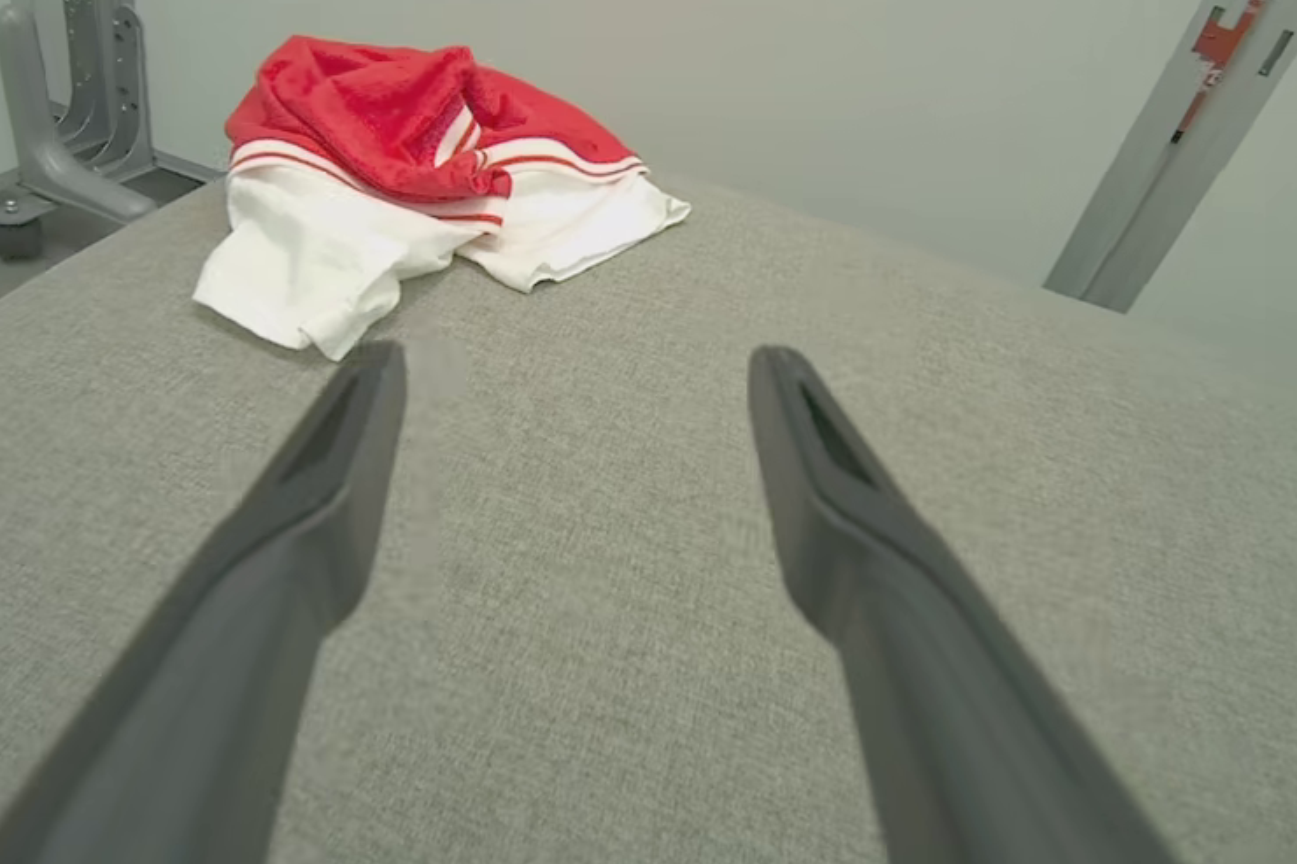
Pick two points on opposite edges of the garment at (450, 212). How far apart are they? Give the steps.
True size ≈ 17.5 cm
Edges: (230, 171), (630, 246)
Apparent size = √((630 - 230)² + (246 - 171)²) = 407 px
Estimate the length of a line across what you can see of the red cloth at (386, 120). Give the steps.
True size ≈ 20.1 cm
Edges: (236, 110), (615, 137)
Apparent size = √((615 - 236)² + (137 - 110)²) = 380 px
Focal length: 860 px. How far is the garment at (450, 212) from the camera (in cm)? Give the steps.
Depth = focal length × true size / apparent size = 860 × 17.5 / 407 = 37.0 cm
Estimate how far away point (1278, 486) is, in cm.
32.7
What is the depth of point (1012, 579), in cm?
26.1
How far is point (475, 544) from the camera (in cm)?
24.2
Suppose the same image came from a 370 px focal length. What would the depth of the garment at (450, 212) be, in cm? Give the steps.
Depth = focal length × true size / apparent size = 370 × 17.5 / 407 = 15.9 cm
